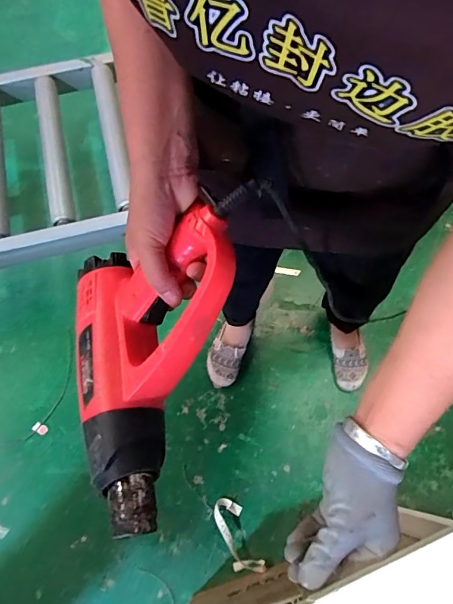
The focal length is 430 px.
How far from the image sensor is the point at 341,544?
340 millimetres

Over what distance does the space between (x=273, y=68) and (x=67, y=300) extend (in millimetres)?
1159

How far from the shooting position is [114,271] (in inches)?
16.50

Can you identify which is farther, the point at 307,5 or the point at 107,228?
the point at 107,228

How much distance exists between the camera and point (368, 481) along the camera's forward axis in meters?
0.34

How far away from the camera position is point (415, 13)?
17.1cm

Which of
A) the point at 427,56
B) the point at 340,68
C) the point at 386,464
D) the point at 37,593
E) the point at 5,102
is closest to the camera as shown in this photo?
the point at 427,56

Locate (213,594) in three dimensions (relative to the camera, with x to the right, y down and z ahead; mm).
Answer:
(-29, 656, 971)

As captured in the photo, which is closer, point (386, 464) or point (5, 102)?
point (386, 464)

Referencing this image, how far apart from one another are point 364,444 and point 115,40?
0.38 meters

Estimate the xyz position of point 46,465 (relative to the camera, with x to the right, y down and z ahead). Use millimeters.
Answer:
(-468, 425, 1124)

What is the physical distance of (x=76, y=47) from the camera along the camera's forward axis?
153.7 centimetres

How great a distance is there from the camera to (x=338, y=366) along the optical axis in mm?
1157

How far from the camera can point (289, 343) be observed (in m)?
1.21

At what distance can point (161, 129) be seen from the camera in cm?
34.7

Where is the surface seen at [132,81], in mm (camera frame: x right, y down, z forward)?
(-74, -174, 342)

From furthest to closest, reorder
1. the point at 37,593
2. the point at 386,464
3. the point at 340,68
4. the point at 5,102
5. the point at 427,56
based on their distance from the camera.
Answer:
1. the point at 5,102
2. the point at 37,593
3. the point at 386,464
4. the point at 340,68
5. the point at 427,56

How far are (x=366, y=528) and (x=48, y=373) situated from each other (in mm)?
1048

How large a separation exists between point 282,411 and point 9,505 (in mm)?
728

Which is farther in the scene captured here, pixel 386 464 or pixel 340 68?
pixel 386 464

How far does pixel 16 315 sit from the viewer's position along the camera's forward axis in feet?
4.13

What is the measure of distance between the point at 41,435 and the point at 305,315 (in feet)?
2.58

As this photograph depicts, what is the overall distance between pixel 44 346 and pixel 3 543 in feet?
1.63
